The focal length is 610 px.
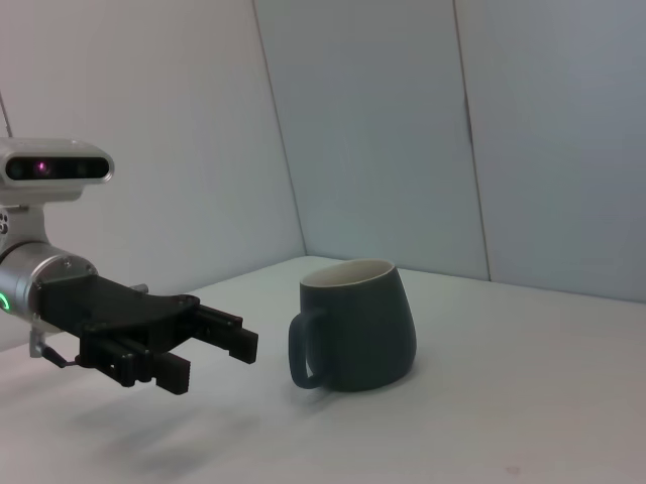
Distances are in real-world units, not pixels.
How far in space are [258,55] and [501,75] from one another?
1.474 ft

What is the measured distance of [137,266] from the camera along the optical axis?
33.72 inches

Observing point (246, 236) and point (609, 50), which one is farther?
point (246, 236)

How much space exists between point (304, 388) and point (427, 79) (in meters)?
0.38

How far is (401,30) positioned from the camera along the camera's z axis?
2.240 feet

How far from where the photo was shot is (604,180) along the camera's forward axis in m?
0.54

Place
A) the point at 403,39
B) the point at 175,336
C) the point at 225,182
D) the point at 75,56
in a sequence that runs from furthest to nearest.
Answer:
the point at 225,182 → the point at 75,56 → the point at 403,39 → the point at 175,336

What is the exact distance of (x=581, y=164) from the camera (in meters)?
0.55

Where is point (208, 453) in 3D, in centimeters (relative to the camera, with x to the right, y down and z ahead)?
(-8.3, 14.4, 42.2)

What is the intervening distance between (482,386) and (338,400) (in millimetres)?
108

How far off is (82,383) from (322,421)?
0.940 feet

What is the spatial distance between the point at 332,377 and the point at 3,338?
0.50m

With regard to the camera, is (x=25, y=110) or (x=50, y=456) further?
(x=25, y=110)

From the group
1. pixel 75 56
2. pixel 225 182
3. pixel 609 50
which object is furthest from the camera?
pixel 225 182

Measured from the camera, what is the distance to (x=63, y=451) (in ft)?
1.52

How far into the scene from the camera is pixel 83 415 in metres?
0.52

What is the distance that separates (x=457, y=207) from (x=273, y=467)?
15.59 inches

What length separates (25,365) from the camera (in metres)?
0.69

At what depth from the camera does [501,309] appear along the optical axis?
60.0 cm

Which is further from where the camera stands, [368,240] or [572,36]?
[368,240]

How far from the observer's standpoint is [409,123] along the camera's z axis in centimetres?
71.3

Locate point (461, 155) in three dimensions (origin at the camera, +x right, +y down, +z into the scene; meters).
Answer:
(0.143, -0.095, 0.663)

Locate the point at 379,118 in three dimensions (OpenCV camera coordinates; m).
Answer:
(0.060, -0.154, 0.753)
